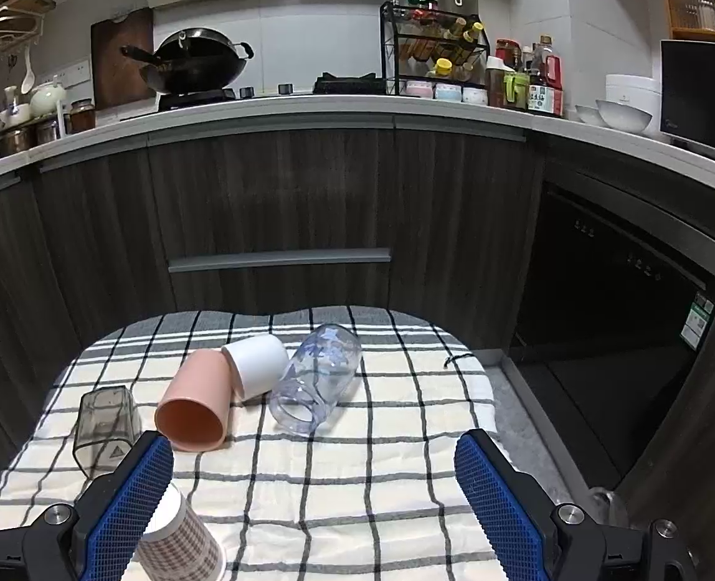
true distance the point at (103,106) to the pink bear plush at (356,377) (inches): no pink bear plush in this image
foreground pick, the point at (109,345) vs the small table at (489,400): small table at (489,400)
